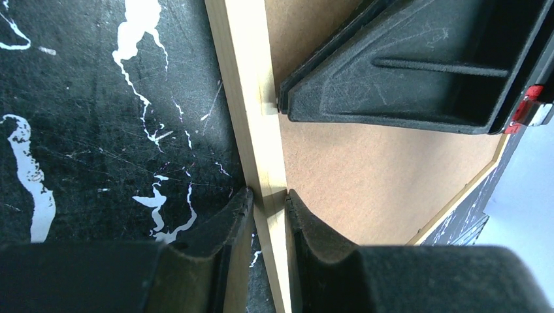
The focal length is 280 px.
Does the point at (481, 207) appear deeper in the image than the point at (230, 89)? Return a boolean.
true

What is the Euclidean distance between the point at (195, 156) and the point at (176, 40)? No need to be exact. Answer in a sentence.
Measured in 3D, the distance from the point at (195, 156) to the point at (176, 40) is 5cm.

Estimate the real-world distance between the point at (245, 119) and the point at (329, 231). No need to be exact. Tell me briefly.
Straight-line distance, the point at (245, 119) to the point at (329, 231): 6cm.

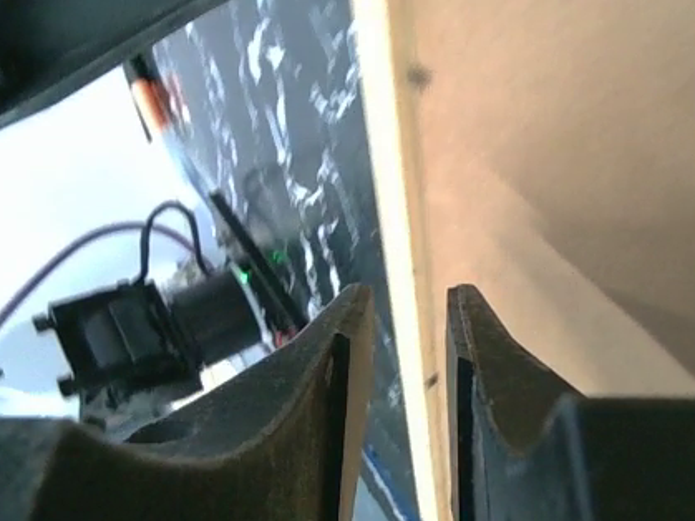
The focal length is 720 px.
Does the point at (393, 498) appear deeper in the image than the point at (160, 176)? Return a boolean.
false

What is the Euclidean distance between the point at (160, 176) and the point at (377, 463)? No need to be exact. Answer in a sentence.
Measured in 3D, the distance from the point at (160, 176) to the point at (377, 463) is 46cm.

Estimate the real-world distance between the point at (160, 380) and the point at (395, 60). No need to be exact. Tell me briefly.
Straight-line distance, the point at (160, 380) to the point at (395, 60): 37cm.

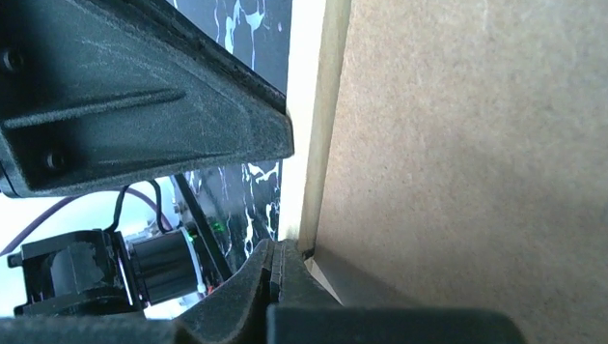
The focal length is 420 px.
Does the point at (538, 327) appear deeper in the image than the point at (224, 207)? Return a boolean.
false

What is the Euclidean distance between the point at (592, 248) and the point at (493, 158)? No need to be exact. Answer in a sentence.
Measured in 3D, the distance from the point at (592, 248) to the point at (493, 158) is 2cm.

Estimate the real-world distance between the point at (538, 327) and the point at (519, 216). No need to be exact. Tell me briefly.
Straight-line distance, the point at (538, 327) to the point at (519, 216): 2cm.

